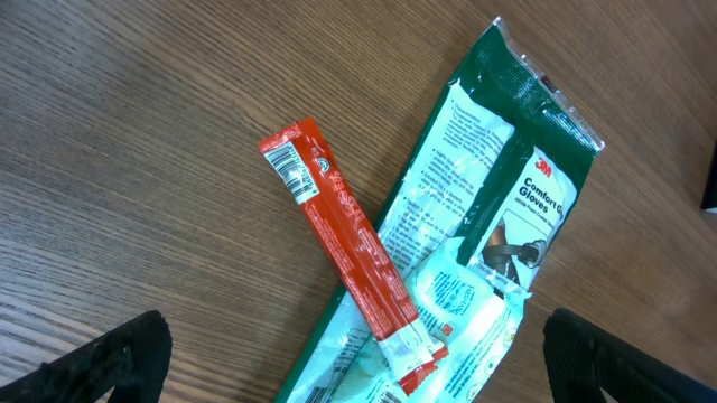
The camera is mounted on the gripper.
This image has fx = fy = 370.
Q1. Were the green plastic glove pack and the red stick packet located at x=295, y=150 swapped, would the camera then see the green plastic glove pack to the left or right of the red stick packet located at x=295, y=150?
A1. Left.

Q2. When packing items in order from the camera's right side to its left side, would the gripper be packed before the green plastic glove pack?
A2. No.

